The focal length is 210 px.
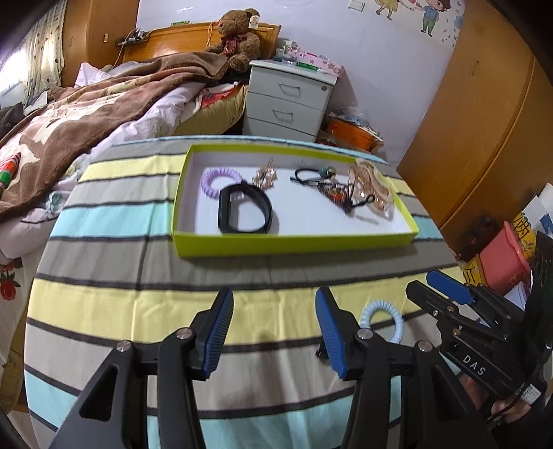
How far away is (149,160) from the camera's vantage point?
0.256 metres

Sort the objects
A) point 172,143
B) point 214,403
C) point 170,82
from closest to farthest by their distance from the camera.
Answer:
point 214,403
point 172,143
point 170,82

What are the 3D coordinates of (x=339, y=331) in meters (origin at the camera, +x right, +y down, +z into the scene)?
(0.028, 0.039, 0.079)

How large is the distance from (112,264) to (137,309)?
55 millimetres

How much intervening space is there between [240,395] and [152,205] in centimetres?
20.6

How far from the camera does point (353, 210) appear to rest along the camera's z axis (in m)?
0.268

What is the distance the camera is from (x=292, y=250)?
199 millimetres

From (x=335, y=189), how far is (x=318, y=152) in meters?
0.066

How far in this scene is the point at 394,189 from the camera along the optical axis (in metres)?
0.339

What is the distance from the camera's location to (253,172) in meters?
0.274

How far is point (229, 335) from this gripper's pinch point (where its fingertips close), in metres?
0.055

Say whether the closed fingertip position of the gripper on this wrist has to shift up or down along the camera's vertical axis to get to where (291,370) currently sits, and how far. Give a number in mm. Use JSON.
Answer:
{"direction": "down", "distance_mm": 66}

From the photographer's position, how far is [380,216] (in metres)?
0.275

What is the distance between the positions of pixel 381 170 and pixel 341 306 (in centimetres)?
31.3

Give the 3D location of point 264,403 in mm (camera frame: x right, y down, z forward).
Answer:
(-6, 120, 120)

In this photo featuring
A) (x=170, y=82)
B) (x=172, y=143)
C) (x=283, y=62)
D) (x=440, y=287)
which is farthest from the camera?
(x=283, y=62)

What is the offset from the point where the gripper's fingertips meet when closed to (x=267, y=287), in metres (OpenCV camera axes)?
(-0.005, 0.008, 0.049)

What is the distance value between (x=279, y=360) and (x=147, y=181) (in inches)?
9.75

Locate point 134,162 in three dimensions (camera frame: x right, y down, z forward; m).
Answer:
(-0.203, -0.110, 0.249)

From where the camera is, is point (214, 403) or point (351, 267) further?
point (351, 267)

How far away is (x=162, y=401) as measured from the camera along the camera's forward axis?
43 mm

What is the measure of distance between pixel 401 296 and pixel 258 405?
182 mm

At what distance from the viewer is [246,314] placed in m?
0.162

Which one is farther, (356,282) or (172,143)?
(172,143)

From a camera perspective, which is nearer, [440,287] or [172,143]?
[440,287]

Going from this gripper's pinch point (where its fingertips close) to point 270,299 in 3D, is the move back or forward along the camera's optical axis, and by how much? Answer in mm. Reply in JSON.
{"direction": "forward", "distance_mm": 43}

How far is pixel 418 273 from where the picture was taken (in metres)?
0.226
